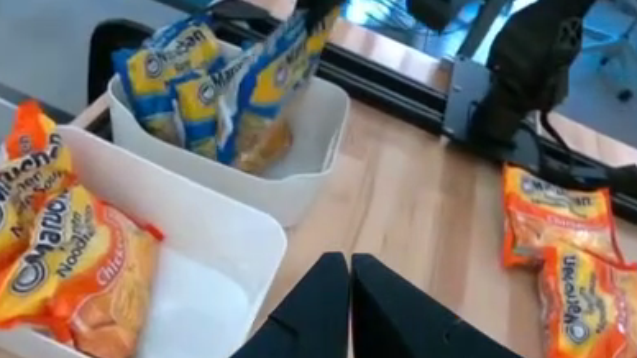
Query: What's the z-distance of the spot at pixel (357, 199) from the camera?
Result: 54.2 cm
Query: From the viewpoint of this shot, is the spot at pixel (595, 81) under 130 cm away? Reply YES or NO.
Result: NO
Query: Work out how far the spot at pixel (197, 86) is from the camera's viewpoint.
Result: 45.1 cm
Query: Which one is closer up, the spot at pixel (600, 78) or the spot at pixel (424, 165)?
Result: the spot at pixel (424, 165)
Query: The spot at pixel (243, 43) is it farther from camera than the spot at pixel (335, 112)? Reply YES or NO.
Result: YES
